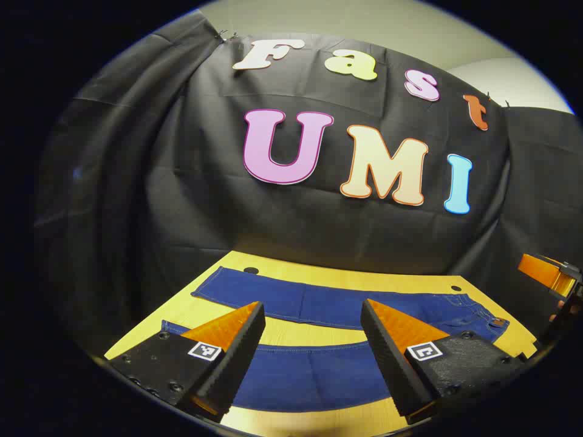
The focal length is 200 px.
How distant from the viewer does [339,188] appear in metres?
0.619

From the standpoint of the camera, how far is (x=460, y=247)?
1.959 feet

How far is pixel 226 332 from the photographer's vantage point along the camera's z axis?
0.303 ft

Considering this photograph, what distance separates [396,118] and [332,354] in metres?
0.832

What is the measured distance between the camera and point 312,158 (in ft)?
1.978

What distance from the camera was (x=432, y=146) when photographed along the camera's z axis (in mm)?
550

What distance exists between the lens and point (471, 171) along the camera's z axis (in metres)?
0.536

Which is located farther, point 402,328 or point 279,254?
point 279,254

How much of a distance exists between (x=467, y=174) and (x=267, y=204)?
83.7 centimetres

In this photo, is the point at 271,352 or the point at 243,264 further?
the point at 243,264

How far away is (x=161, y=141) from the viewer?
2.009 feet

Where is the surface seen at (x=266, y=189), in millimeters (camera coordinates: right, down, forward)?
(-86, -114, 657)

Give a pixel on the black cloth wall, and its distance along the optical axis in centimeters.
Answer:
[316, 200], 64.2 centimeters

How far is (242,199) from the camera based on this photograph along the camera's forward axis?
0.674 meters

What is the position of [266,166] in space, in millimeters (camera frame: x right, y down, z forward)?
(-88, -198, 631)

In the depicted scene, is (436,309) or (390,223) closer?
(436,309)

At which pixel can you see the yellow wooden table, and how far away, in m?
(291, 273), 0.658 m

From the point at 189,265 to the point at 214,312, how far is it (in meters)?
0.379

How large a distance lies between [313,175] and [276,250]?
1.100ft
